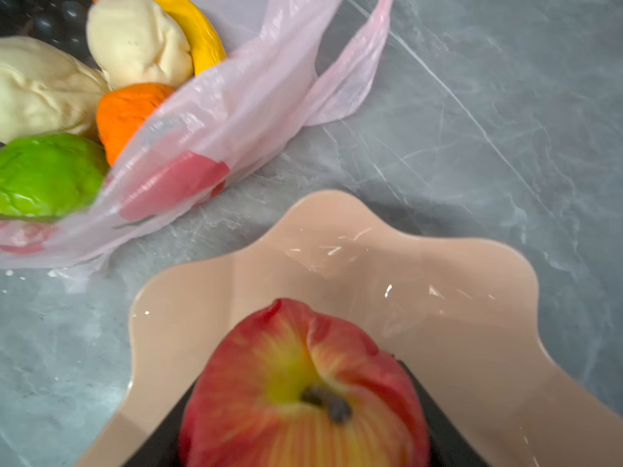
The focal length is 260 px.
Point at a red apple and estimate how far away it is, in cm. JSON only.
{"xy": [300, 388], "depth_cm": 6.5}
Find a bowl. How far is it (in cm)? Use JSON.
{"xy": [437, 263], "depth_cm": 14.4}
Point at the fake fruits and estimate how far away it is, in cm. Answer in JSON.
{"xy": [32, 88], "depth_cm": 16.3}
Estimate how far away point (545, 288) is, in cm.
19.1
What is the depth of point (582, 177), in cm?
21.1
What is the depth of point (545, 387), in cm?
13.5
